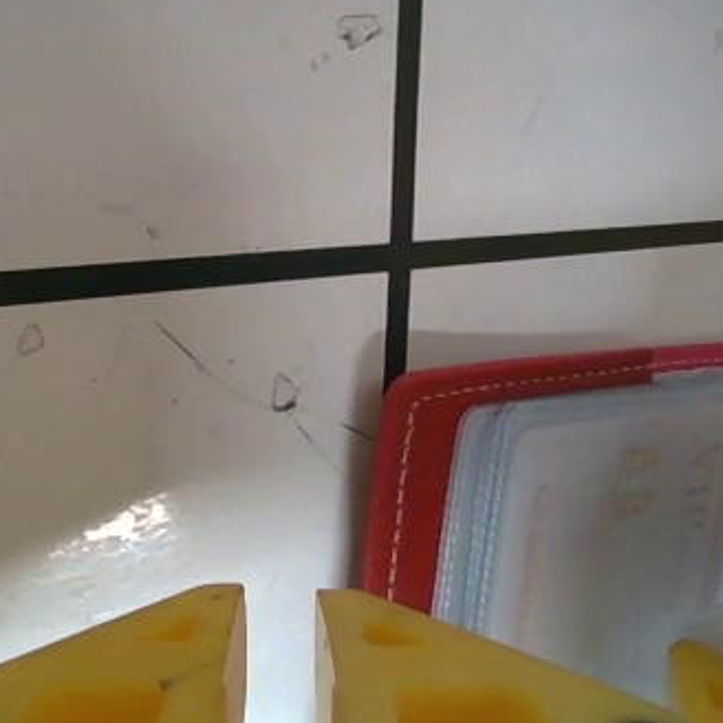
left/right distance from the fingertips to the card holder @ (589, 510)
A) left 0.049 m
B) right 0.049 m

B

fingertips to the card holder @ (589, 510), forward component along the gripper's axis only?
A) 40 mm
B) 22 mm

A

